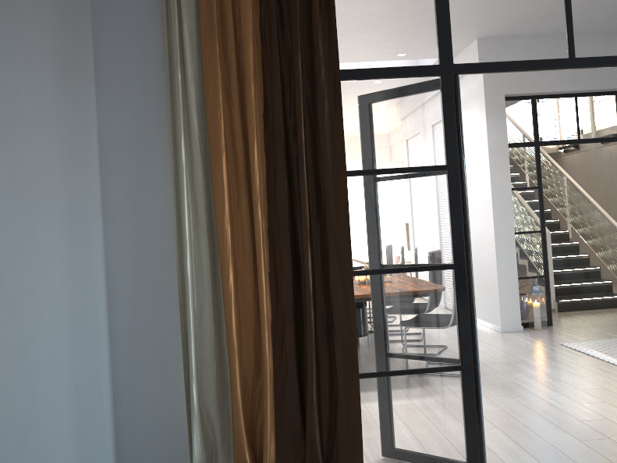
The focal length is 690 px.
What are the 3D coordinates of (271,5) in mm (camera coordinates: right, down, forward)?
(-176, -1061, 3205)

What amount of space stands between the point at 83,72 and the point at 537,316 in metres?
6.32

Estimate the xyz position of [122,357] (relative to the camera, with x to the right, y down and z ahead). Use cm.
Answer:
(-87, 59, 325)

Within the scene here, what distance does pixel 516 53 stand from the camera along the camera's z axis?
363 cm

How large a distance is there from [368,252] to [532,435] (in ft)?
5.55

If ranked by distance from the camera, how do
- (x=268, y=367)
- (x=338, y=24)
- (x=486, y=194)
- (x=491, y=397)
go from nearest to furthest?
1. (x=268, y=367)
2. (x=338, y=24)
3. (x=491, y=397)
4. (x=486, y=194)

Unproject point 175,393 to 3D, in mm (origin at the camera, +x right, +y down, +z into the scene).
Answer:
(-629, 763, 3276)

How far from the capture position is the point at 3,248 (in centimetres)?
193

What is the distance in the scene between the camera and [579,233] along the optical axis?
410 inches

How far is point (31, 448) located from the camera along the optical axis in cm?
208

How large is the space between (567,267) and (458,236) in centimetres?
706

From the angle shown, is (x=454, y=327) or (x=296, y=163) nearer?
(x=296, y=163)

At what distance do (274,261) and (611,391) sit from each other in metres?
3.23

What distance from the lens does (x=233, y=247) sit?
10.5 feet

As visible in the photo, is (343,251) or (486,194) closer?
(343,251)

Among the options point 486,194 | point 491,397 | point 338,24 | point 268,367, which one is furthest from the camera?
point 486,194

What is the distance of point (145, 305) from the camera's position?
10.7 feet

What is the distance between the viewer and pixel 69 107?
2.74 meters

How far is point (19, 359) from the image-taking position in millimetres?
2009

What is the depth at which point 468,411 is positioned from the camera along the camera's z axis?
360 centimetres

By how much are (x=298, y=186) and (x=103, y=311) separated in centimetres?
106

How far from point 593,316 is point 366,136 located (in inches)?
245

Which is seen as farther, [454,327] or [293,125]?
[454,327]
